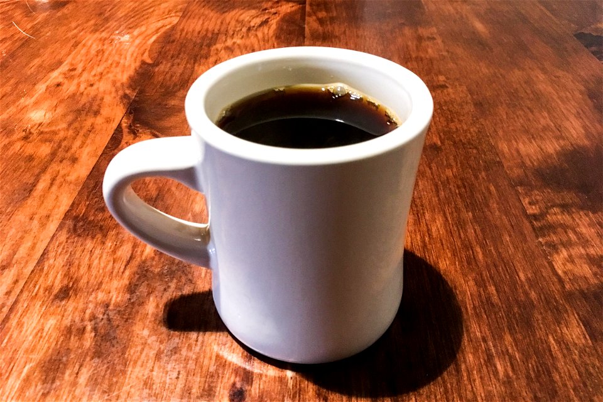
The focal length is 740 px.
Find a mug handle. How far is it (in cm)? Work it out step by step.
Location: (147, 216)
Endpoints: (136, 143), (184, 260)
Span in pixels = √((184 - 136)² + (260 - 143)²) = 126 px
Physical span ≈ 4.5 cm
Distance = focal length · physical span / span in pixels = 740 · 4.5 / 126 = 26.4 cm
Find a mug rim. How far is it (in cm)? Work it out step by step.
Location: (315, 154)
Endpoints: (184, 110), (431, 107)
Span in pixels = √((431 - 184)² + (110 - 107)²) = 247 px
Physical span ≈ 8.1 cm
Distance = focal length · physical span / span in pixels = 740 · 8.1 / 247 = 24.3 cm
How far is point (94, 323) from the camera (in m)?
0.292
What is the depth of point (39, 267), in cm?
31.5
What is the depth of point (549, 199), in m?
0.356
